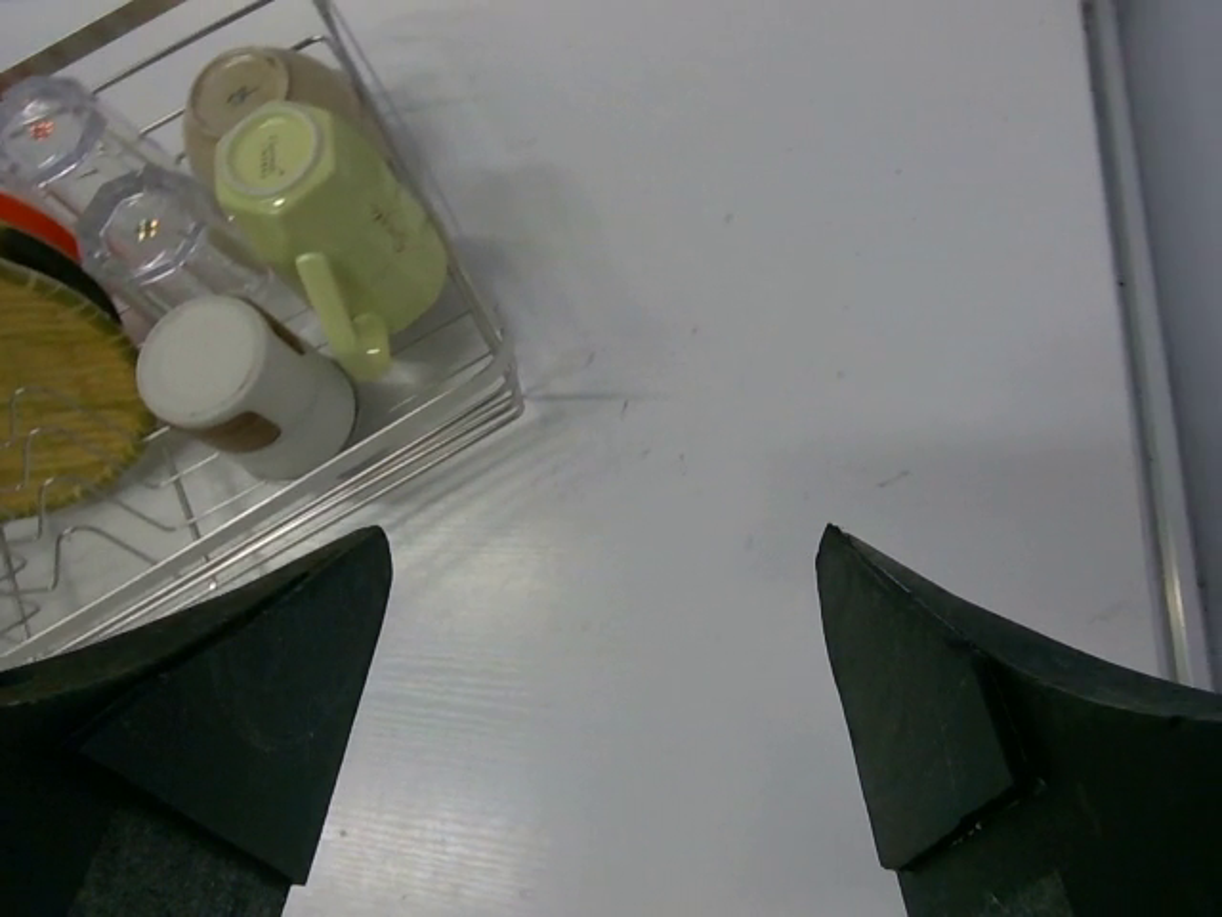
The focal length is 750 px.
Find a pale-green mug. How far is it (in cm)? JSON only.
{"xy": [319, 205], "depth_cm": 33.5}
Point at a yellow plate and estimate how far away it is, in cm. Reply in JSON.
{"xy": [73, 415], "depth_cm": 40.8}
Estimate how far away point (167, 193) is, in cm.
36.2
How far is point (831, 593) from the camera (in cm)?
14.0
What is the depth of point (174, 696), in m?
0.081
